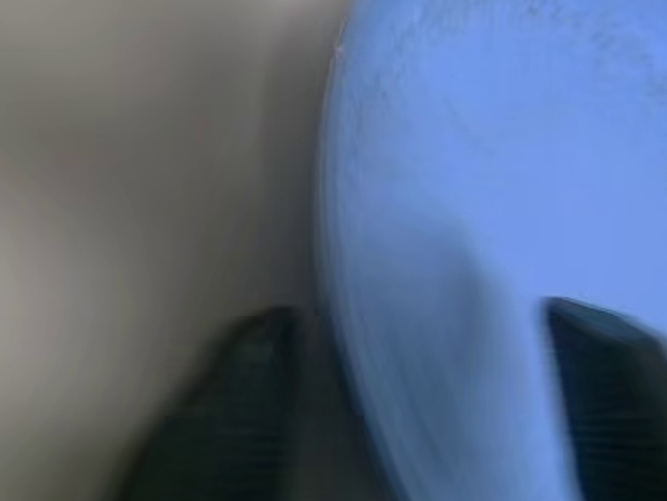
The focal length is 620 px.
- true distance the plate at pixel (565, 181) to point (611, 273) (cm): 3
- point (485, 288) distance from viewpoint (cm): 13
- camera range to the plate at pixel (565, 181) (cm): 17
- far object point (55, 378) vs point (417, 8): point (417, 8)
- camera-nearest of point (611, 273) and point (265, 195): point (265, 195)
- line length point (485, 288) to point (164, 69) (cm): 8
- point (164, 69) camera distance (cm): 11
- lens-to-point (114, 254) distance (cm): 10
